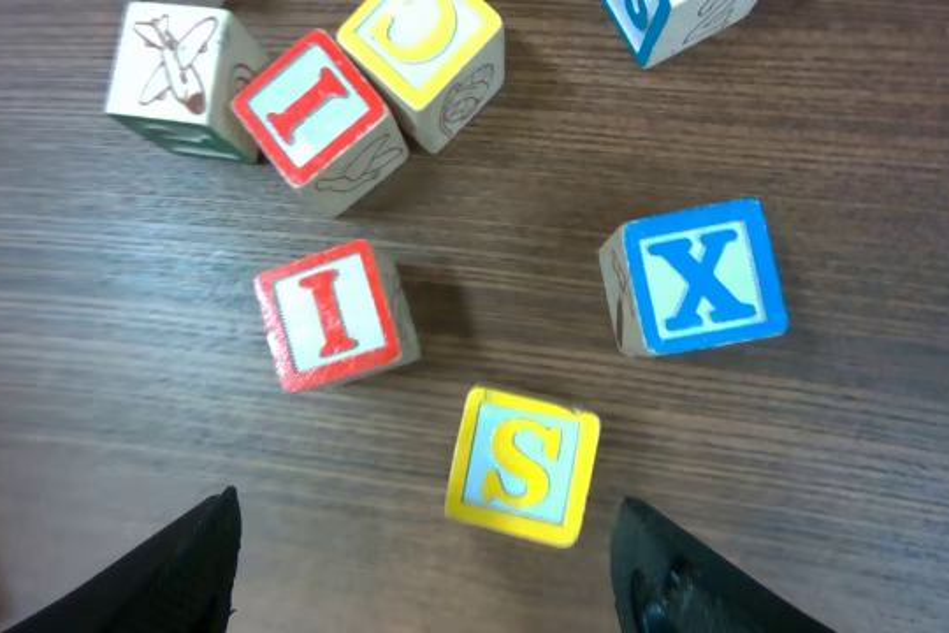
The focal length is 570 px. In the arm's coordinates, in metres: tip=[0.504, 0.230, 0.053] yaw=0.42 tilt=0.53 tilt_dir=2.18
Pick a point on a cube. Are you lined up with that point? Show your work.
Cube: pixel (519, 486)
Going straight down, the gripper lands at: (440, 484)
Error right in the image ≈ 0.017 m
Error up in the image ≈ 0.000 m
Image right, in the arm's axes = (cos(yaw), sin(yaw)) = (cos(0.42), sin(0.42)) = (0.913, 0.408)
Image up, in the arm's axes = (-sin(yaw), cos(yaw)) = (-0.408, 0.913)
Move = error right × image right + error up × image up = 0.017 × (0.913, 0.408) + 0.000 × (-0.408, 0.913) = (0.016, 0.007) m
New position = tip + move = (0.504, 0.230) + (0.016, 0.007) = (0.520, 0.237) m
Length of the move = √(0.016² + 0.007²) = 0.017 m
Lined up (within 0.02 m)? 0.017 < 0.02, so yes
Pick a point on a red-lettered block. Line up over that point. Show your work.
Red-lettered block: pixel (343, 336)
Going straight down, the gripper lands at: (440, 484)
Error right in the image ≈ -0.022 m
Error up in the image ≈ 0.033 m
Image right, in the arm's axes = (cos(yaw), sin(yaw)) = (cos(0.42), sin(0.42)) = (0.913, 0.408)
Image up, in the arm's axes = (-sin(yaw), cos(yaw)) = (-0.408, 0.913)
Move = error right × image right + error up × image up = -0.022 × (0.913, 0.408) + 0.033 × (-0.408, 0.913) = (-0.034, 0.021) m
New position = tip + move = (0.504, 0.230) + (-0.034, 0.021) = (0.470, 0.251) m
Length of the move = √((-0.034)² + 0.021²) = 0.040 m
Lined up before the move (within 0.02 m)? 0.040 ≥ 0.02, so no
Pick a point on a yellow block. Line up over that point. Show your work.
Yellow block: pixel (417, 62)
Going straight down, the gripper lands at: (440, 484)
Error right in the image ≈ -0.006 m
Error up in the image ≈ 0.097 m
Image right, in the arm's axes = (cos(yaw), sin(yaw)) = (cos(0.42), sin(0.42)) = (0.913, 0.408)
Image up, in the arm's axes = (-sin(yaw), cos(yaw)) = (-0.408, 0.913)
Move = error right × image right + error up × image up = -0.006 × (0.913, 0.408) + 0.097 × (-0.408, 0.913) = (-0.045, 0.086) m
New position = tip + move = (0.504, 0.230) + (-0.045, 0.086) = (0.459, 0.316) m
Length of the move = √((-0.045)² + 0.086²) = 0.097 m
Lined up before the move (within 0.02 m)? 0.097 ≥ 0.02, so no
